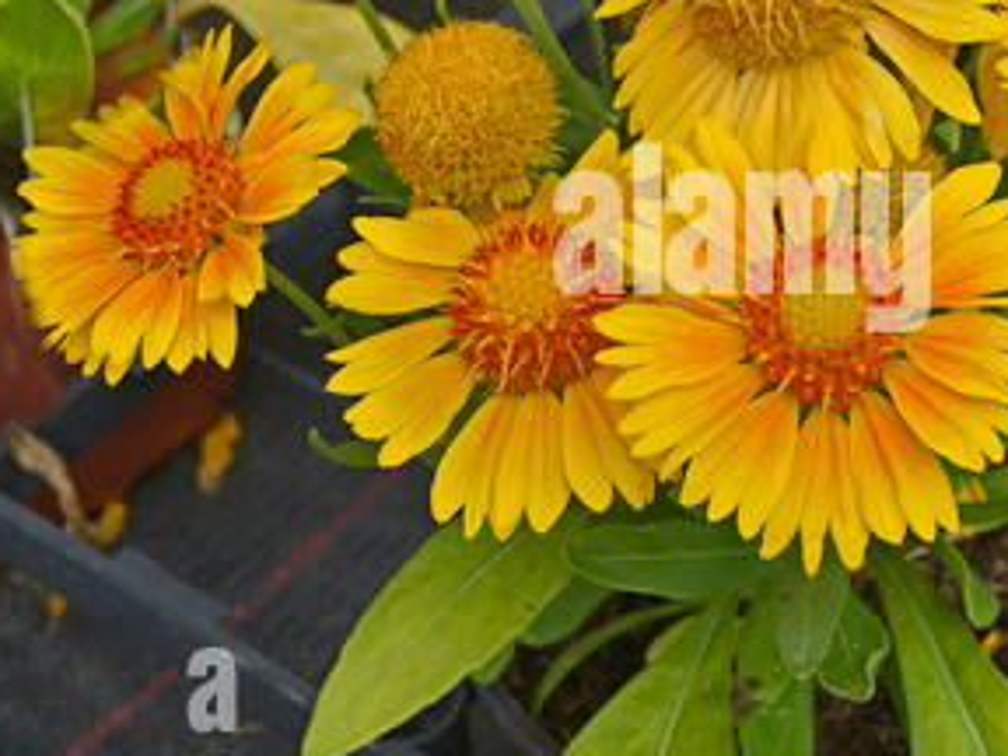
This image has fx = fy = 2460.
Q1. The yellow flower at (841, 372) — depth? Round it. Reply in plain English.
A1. Close to 15 in.

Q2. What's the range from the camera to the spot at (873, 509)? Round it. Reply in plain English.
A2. Its depth is about 15 in.

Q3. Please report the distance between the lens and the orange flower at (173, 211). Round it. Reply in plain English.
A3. 16 in from the camera.

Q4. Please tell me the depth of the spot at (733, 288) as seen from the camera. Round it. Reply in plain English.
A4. The depth is 15 in.

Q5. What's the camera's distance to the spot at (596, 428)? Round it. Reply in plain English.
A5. Depth: 15 in.

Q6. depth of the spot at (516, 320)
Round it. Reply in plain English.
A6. That's 15 in.

